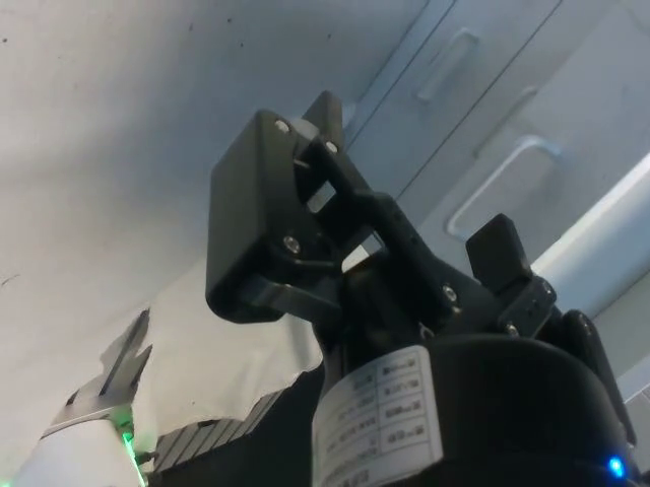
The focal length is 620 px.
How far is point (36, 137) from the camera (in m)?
0.406
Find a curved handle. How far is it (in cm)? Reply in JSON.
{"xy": [463, 41], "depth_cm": 51.9}
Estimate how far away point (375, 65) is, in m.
0.559
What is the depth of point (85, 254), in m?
0.523
